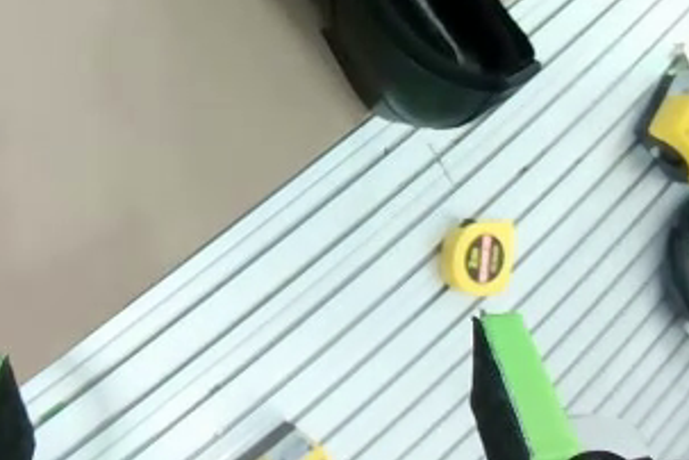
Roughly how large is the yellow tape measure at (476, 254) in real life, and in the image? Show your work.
Actual size ≈ 5.9 cm
Edge pixels: (476, 222), (476, 297)
Apparent size = 297 − 222 = 75 px
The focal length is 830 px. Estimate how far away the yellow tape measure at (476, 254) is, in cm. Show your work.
Distance = focal length × actual size / apparent size = 830 × 5.9 / 75 = 65.3 cm
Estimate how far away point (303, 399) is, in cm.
59.3
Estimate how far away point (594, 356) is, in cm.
69.5
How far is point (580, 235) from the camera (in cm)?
68.7
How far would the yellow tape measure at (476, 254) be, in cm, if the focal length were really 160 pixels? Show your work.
Distance = focal length × actual size / apparent size = 160 × 5.9 / 75 = 12.6 cm
